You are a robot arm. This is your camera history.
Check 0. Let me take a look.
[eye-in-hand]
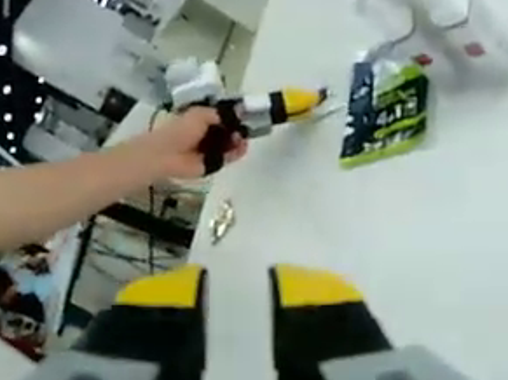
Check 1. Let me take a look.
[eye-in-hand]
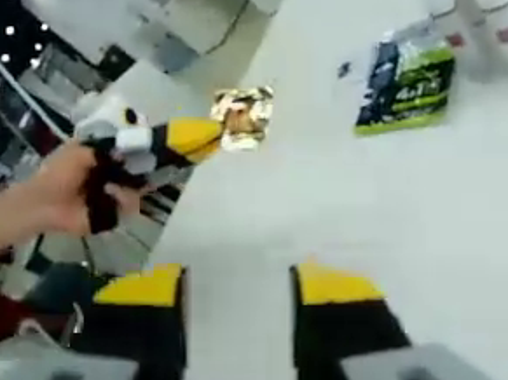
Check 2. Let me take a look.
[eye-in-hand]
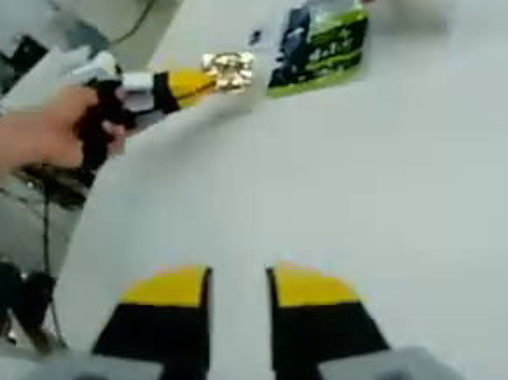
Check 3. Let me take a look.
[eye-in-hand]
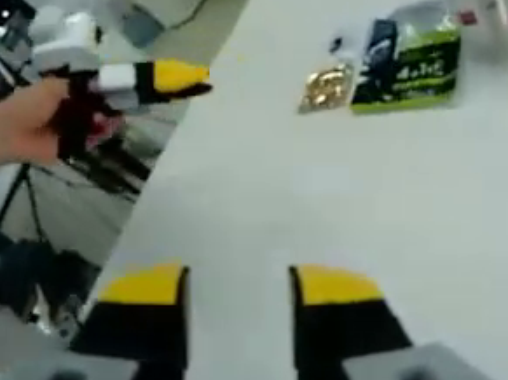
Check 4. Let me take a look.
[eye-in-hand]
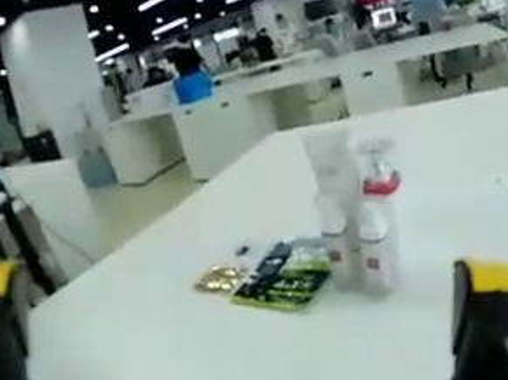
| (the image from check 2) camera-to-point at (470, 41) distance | 24.7 cm |
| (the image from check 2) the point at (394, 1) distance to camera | 26.5 cm |
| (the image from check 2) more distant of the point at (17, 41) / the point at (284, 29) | the point at (17, 41) |
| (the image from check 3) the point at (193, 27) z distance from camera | 323.4 cm |
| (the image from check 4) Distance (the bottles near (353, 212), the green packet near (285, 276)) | 14.8 cm |
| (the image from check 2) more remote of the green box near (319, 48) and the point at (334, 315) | the green box near (319, 48) |
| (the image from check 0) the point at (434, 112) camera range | 29.8 cm |
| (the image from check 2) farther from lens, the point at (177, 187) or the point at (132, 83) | the point at (177, 187) |
